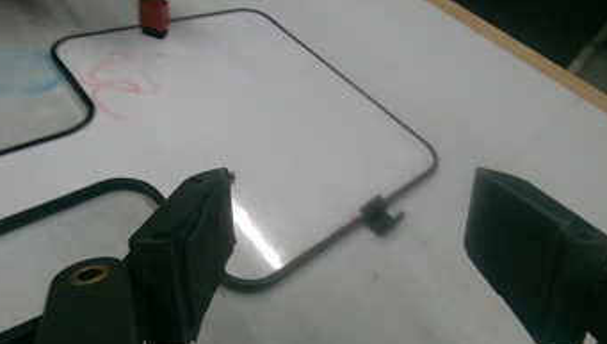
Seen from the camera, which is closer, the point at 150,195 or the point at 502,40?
the point at 150,195

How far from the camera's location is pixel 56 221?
0.544 feet

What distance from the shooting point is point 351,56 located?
314 mm

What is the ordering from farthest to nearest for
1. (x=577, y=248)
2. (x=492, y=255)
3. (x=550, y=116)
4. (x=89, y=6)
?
1. (x=550, y=116)
2. (x=89, y=6)
3. (x=492, y=255)
4. (x=577, y=248)

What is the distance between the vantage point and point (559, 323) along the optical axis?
2.75 inches

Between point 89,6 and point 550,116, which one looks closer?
point 89,6

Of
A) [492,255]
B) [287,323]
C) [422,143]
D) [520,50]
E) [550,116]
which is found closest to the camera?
[492,255]

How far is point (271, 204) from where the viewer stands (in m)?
0.192

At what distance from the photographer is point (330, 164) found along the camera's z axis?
22.0 cm

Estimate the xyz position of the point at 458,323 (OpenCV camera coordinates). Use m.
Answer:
(0.071, 0.069, 0.172)

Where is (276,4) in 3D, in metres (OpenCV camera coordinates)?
(-0.023, -0.148, 0.348)

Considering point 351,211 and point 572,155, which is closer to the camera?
point 351,211

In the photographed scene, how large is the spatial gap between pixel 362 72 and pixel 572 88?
0.860 feet

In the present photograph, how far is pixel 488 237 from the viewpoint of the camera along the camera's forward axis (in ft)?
0.295

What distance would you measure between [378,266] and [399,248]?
0.017m

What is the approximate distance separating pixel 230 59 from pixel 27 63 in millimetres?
117

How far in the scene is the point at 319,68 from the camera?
0.286 metres

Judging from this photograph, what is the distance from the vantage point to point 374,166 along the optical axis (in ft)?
0.744

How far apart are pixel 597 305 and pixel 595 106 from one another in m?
0.410

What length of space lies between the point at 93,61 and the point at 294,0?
0.192 metres

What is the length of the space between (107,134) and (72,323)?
0.164 m

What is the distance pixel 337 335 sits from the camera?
15.7 centimetres

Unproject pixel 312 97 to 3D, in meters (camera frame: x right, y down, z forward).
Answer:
(0.006, -0.050, 0.260)
